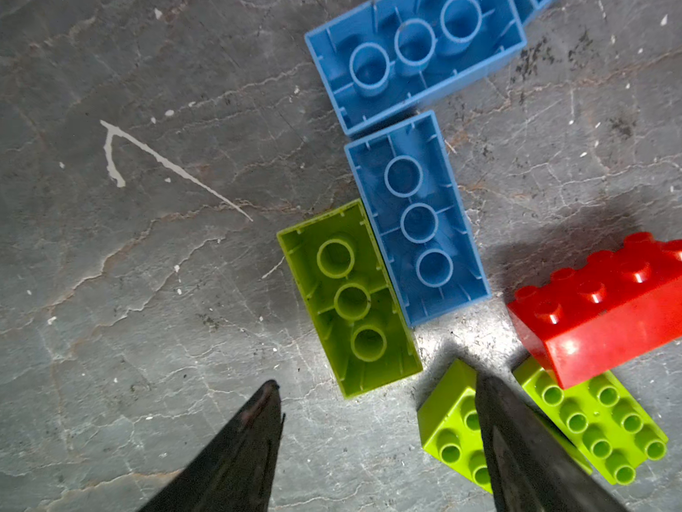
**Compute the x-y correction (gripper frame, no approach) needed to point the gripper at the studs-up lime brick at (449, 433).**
Right: 2.8 centimeters; down: 3.2 centimeters

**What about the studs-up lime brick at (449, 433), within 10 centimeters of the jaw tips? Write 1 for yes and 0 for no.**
1

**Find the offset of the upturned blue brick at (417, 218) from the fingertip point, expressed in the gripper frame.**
Right: 1.4 centimeters; up: 4.3 centimeters; forward: 3.8 centimeters

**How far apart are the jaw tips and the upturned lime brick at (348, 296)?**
3.5 centimeters

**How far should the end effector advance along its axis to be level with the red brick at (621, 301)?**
1.6 centimeters

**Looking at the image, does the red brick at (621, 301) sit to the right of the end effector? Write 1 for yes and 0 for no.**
1

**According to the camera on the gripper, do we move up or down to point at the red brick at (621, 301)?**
Up

